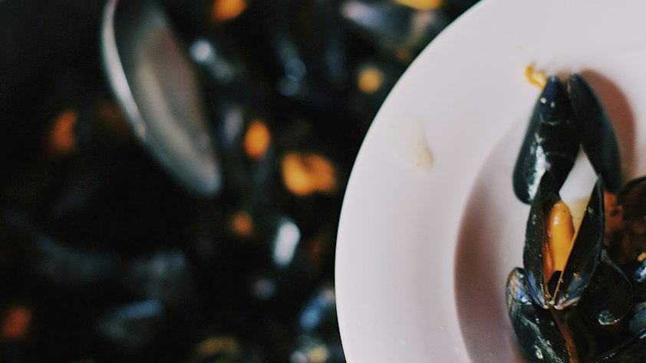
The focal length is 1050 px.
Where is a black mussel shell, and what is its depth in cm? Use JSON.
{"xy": [582, 253], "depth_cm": 35.5}
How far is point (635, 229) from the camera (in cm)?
39.0
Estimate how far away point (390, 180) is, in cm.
36.5
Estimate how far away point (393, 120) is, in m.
0.373
